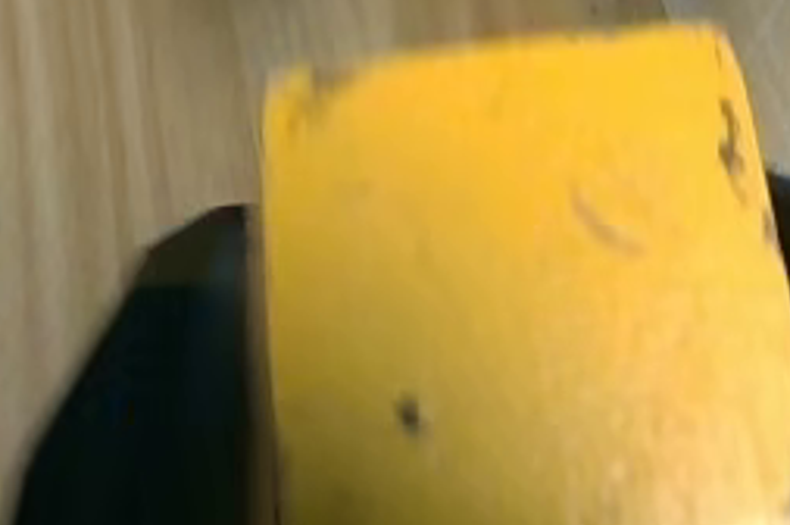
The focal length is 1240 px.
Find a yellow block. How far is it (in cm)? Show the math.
Pixel: (535, 298)
Opposite edges: (266, 348), (787, 290)
Size in the image = √((787 - 266)² + (348 - 290)²) = 524 px
Real size ≈ 4.1 cm
Distance = focal length · real size / size in the image = 1240 · 4.1 / 524 = 9.7 cm
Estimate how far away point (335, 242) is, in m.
0.10
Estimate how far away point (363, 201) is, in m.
0.10
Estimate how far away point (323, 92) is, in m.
0.11
